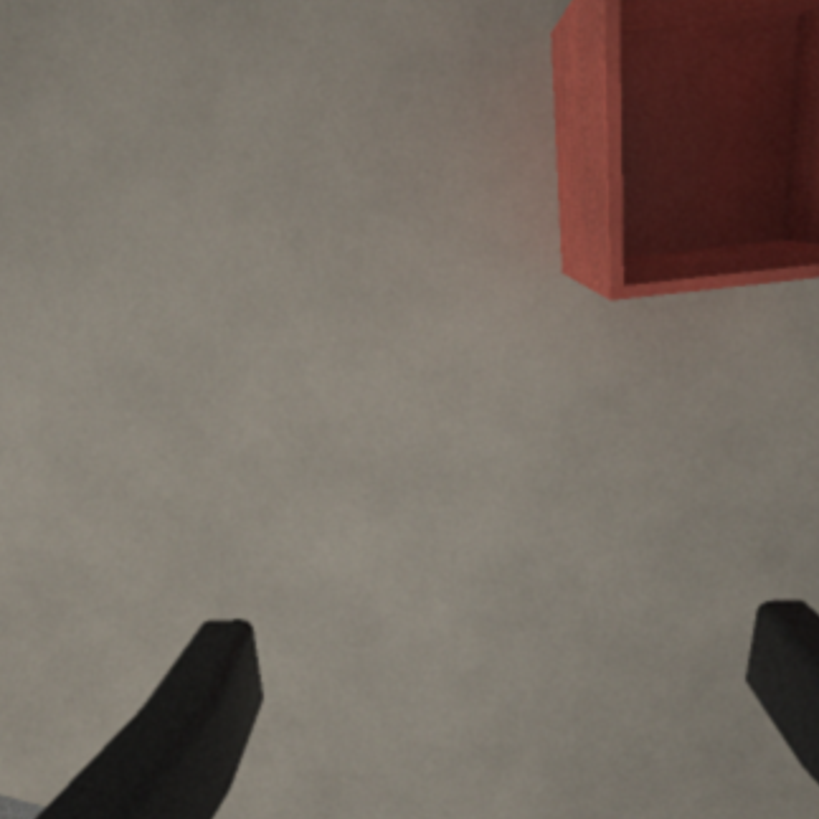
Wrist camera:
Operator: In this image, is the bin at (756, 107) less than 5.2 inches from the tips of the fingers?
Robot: No
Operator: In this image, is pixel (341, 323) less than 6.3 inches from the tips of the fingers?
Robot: No
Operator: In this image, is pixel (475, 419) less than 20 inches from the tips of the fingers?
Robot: Yes
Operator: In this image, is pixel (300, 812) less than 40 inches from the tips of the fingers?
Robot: Yes
